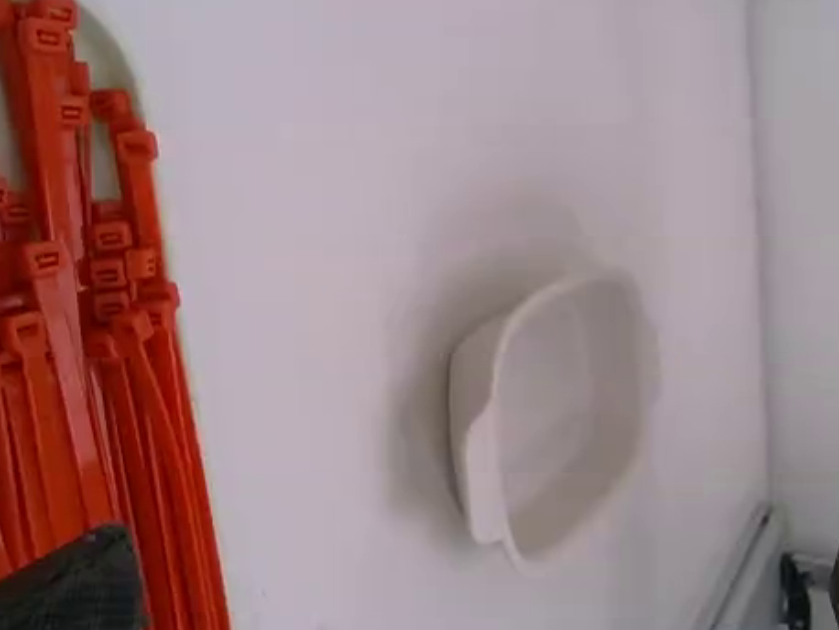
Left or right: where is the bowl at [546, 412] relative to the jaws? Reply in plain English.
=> To grasp the bowl at [546, 412], the jaws have to slide right.
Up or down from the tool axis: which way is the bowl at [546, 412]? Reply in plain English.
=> In gripper coordinates, the vertical direction toward the bowl at [546, 412] is down.
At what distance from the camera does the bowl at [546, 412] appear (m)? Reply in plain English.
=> The bowl at [546, 412] has a depth from the camera of 0.445 metres.
